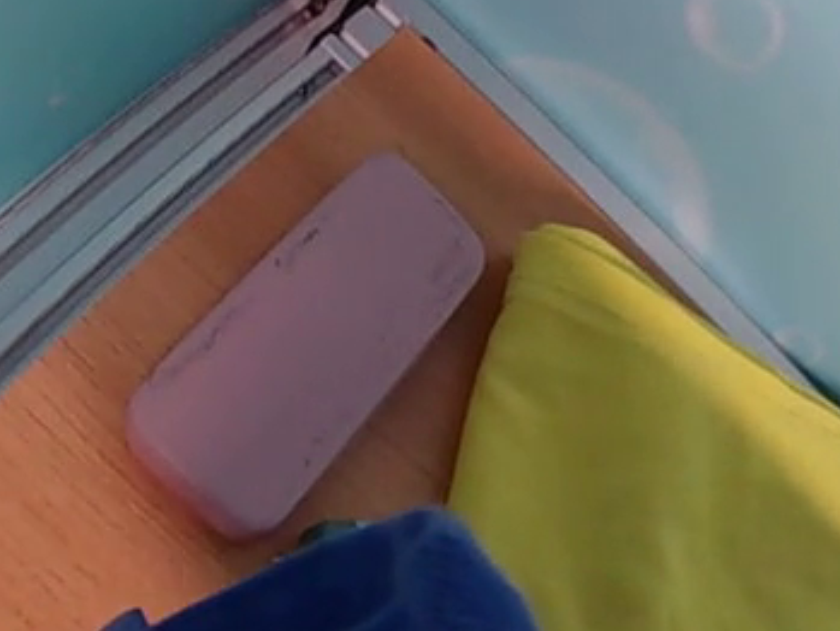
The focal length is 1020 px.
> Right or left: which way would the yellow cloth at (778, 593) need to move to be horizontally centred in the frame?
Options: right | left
left
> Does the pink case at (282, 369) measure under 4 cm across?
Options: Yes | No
No
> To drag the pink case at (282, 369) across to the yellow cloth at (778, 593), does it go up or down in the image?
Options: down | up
down
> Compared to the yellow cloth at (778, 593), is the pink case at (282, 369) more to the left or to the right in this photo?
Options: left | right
left
